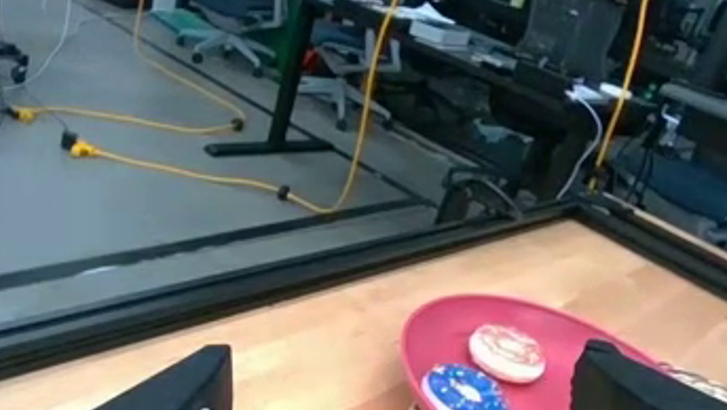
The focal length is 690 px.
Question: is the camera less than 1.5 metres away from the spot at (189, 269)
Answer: no

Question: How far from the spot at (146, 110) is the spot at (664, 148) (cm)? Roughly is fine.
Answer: ~268 centimetres

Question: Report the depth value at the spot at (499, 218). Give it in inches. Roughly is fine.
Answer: About 28 inches from the camera.

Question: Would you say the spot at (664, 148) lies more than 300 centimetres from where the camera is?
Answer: no

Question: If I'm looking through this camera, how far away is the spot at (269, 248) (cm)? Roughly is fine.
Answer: It's roughly 242 centimetres from the lens.

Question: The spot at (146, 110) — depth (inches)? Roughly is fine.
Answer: It's roughly 130 inches from the lens.

